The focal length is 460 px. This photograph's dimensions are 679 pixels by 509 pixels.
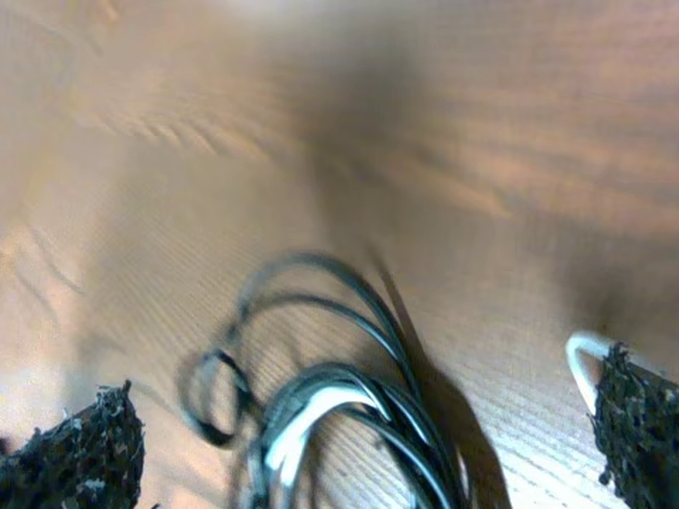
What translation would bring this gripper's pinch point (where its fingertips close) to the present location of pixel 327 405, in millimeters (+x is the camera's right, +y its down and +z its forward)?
(-7, 34, 113)

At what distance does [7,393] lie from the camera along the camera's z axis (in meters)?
0.600

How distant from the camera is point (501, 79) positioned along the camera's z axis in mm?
208

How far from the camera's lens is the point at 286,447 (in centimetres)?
21.8

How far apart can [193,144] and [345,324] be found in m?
0.268

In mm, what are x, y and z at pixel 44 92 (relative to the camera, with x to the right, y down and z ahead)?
(-495, -272, 775)

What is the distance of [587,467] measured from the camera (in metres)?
0.085

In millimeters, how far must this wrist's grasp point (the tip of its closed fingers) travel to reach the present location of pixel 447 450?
100

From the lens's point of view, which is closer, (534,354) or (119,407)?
(119,407)

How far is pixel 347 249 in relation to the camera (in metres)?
0.246

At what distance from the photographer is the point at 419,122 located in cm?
23.7

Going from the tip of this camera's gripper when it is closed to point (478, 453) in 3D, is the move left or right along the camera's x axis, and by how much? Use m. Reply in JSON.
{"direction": "right", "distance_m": 0.049}

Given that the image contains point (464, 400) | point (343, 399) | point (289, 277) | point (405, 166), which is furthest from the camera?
point (289, 277)

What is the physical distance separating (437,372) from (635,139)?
0.116 m

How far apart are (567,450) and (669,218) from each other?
0.274 ft

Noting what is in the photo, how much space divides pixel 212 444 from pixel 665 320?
0.798 feet

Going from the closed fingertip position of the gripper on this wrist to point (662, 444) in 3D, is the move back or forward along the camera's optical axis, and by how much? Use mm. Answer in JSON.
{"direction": "back", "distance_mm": 20}

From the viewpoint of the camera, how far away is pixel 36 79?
76.4cm

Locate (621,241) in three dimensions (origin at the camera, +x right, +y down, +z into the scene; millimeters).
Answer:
(98, -5, 156)

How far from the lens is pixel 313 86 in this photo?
1.023 feet

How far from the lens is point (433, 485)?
0.164 metres

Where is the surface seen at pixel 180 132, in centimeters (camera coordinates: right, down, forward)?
(-15.4, -11.9, 44.8)

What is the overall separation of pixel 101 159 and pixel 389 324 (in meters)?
0.534

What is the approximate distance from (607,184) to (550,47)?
0.072 metres

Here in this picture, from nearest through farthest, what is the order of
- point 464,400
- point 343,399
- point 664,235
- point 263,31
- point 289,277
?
1. point 664,235
2. point 464,400
3. point 343,399
4. point 289,277
5. point 263,31

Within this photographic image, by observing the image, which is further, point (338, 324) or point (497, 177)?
point (338, 324)
